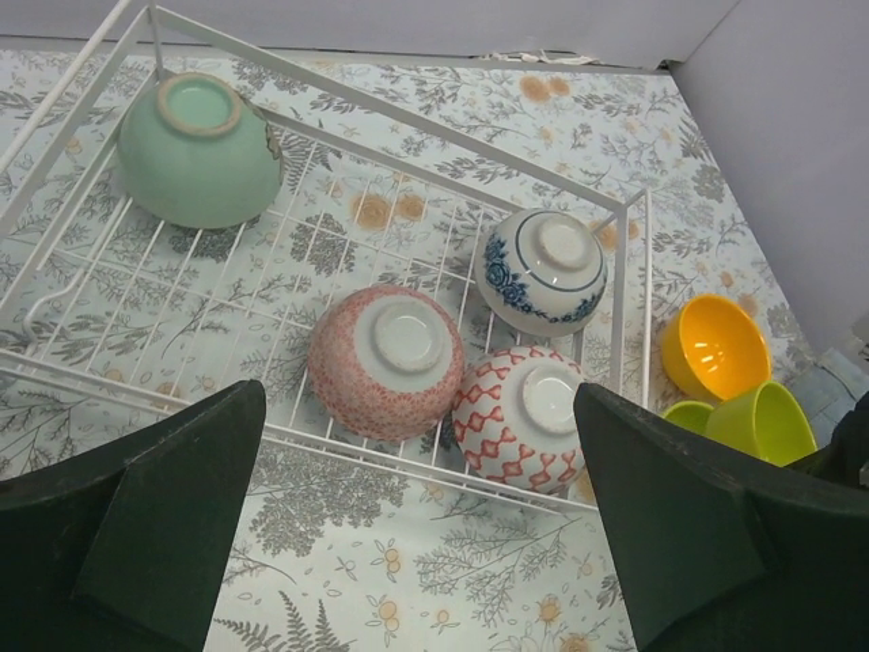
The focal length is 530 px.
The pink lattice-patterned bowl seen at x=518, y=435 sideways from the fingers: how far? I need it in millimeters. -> Right by 64 mm
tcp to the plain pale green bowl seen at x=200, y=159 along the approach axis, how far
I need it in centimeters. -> About 23.2 cm
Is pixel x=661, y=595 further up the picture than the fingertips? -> No
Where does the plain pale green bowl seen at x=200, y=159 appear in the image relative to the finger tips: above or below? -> Above
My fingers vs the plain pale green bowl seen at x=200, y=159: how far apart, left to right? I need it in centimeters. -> Left by 15.0 cm
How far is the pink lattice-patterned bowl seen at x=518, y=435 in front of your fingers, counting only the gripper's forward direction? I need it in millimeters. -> About 94 mm
